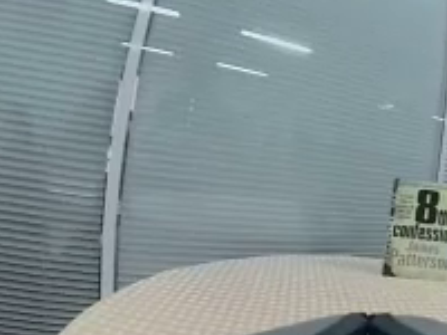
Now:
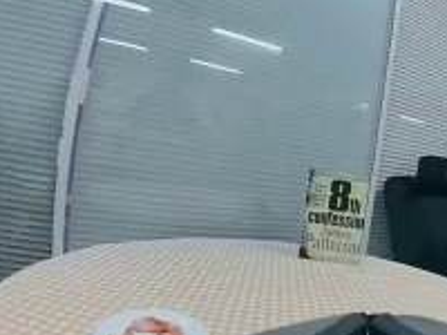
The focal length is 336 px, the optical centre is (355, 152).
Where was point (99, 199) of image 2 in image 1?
[151, 213]
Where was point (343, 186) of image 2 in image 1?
[430, 196]
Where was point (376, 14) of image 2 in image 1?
[434, 11]
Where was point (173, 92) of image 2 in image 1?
[231, 96]
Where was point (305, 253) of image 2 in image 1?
[389, 270]
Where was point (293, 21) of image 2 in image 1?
[355, 18]
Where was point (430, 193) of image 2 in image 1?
out of view
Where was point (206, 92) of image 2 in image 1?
[267, 96]
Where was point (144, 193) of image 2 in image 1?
[201, 208]
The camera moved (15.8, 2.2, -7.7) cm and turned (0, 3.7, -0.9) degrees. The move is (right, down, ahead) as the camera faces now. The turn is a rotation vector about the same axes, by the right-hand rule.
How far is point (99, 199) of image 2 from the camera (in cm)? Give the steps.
Same point in image 1: (151, 213)
Lens distortion: too large to triangulate
Depth ≈ 83.7 cm
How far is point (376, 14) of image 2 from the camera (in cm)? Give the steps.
Same point in image 1: (434, 11)
Lens distortion: too large to triangulate
Depth ≈ 136.8 cm
